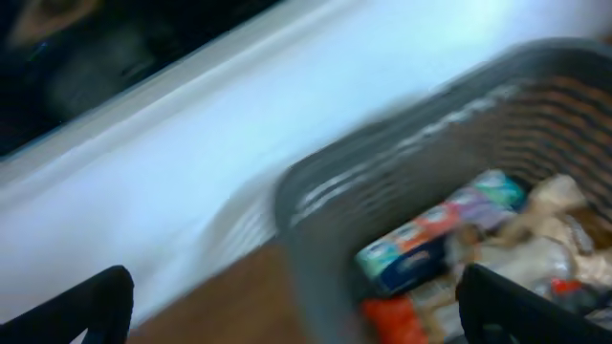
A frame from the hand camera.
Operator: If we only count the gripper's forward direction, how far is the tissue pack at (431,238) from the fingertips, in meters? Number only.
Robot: 0.313
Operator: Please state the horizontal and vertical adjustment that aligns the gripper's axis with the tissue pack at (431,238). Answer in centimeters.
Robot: 19.0 right, then 22.8 down
